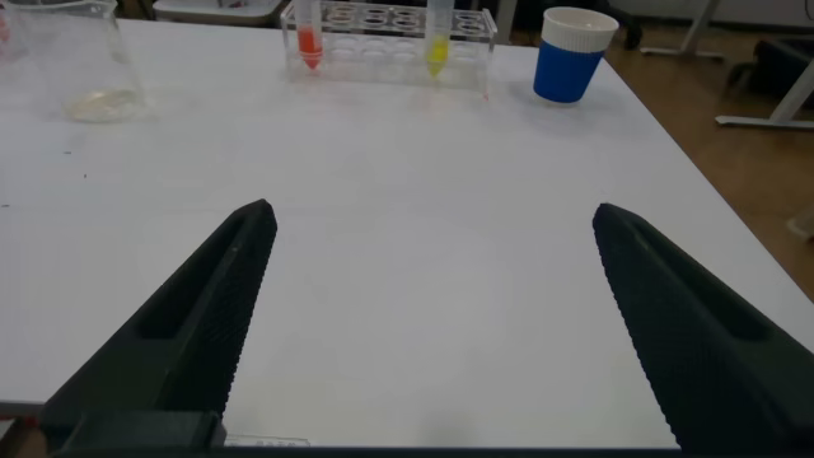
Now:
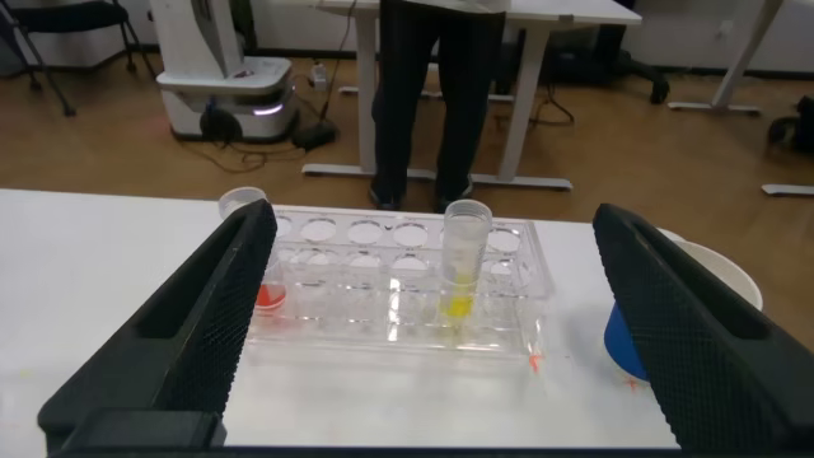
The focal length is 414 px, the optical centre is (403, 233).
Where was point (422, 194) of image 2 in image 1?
hidden
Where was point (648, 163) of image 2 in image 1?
hidden
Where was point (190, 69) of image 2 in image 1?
[187, 0]
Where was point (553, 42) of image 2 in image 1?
out of view
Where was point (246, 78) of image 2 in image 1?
[240, 8]
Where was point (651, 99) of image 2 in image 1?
[625, 45]
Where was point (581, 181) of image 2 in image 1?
hidden
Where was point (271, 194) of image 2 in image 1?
hidden
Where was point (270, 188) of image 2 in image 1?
hidden
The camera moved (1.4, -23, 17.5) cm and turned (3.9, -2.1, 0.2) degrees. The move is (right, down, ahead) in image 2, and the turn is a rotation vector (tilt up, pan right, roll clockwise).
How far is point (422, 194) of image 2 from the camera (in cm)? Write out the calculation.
Match in image 1: hidden, so can't triangulate
Depth ≈ 174.2 cm
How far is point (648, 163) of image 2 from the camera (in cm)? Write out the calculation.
Match in image 1: hidden, so can't triangulate
Depth ≈ 201.5 cm
